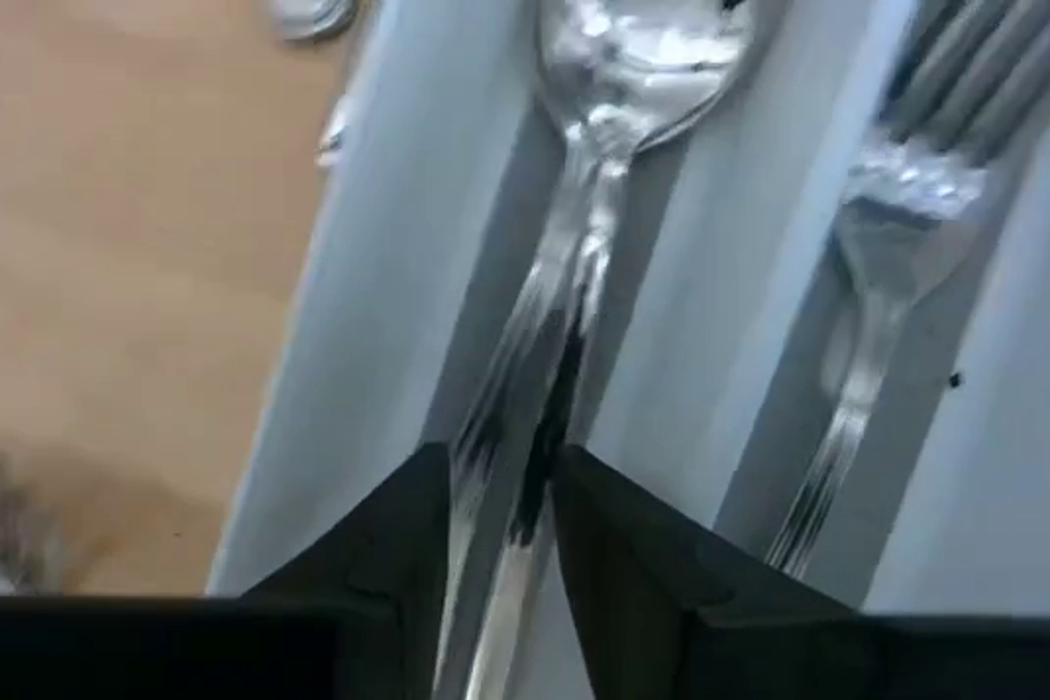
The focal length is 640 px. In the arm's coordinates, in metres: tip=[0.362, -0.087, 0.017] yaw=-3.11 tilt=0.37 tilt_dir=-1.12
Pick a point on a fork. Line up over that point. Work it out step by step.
Fork: pixel (986, 46)
Spot straight below the gripper: (508, 454)
Gap right in the image ~ 0.081 m
Gap up in the image ~ 0.071 m
Image right, in the arm's axes = (cos(yaw), sin(yaw)) = (cos(-3.11), sin(-3.11)) = (-1.000, -0.032)
Image up, in the arm's axes = (-sin(yaw), cos(yaw)) = (0.032, -1.000)
Move = gap right * image right + gap up * image up = 0.081 * (-1.000, -0.032) + 0.071 * (0.032, -1.000) = (-0.079, -0.074) m
Goal = tip + move = (0.362, -0.087) + (-0.079, -0.074) = (0.283, -0.161) m
Distance to move = sqrt((-0.079)**2 + (-0.074)**2) = 0.108 m
Lined up to begin with (within 0.02 m)? 0.108 >= 0.02, so no
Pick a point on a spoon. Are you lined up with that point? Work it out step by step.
Spoon: pixel (642, 59)
Spot straight below the gripper: (508, 454)
Gap right in the image ~ 0.024 m
Gap up in the image ~ 0.070 m
Image right, in the arm's axes = (cos(yaw), sin(yaw)) = (cos(-3.11), sin(-3.11)) = (-1.000, -0.032)
Image up, in the arm's axes = (-sin(yaw), cos(yaw)) = (0.032, -1.000)
Move = gap right * image right + gap up * image up = 0.024 * (-1.000, -0.032) + 0.070 * (0.032, -1.000) = (-0.022, -0.071) m
Goal = tip + move = (0.362, -0.087) + (-0.022, -0.071) = (0.340, -0.158) m
Distance to move = sqrt((-0.022)**2 + (-0.071)**2) = 0.074 m
Lined up (within 0.02 m)? 0.074 >= 0.02, so no
